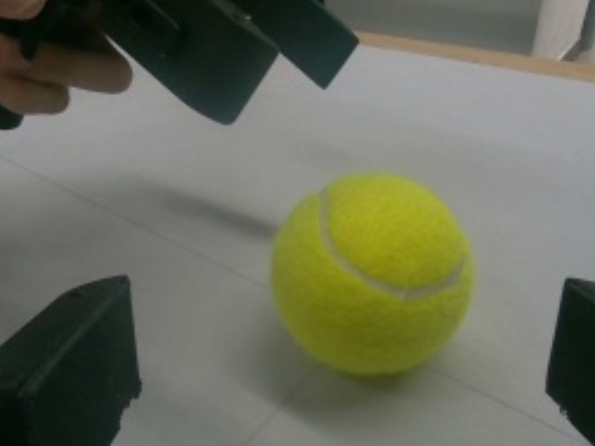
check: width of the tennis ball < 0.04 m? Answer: No.
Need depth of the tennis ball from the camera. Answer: Around 0.143 m.
